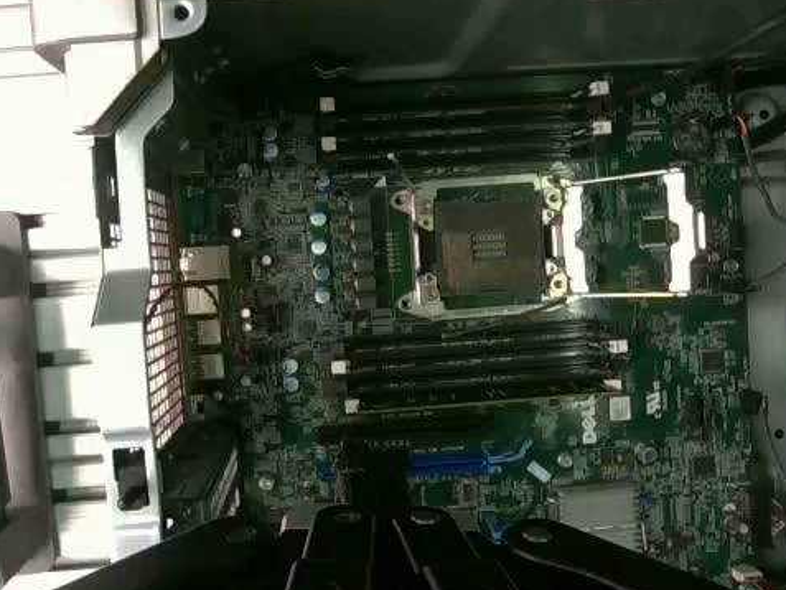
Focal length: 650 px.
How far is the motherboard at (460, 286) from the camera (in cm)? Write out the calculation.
Actual span ≈ 23.7 cm
Opposite edges: (452, 81), (469, 516)
Span in the image = √((469 - 452)² + (516 - 81)²) = 435 px
Distance = focal length · actual span / span in the image = 650 · 23.7 / 435 = 35.4 cm
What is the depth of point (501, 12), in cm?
25.9
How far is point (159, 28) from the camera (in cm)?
20.2
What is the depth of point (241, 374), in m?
0.348
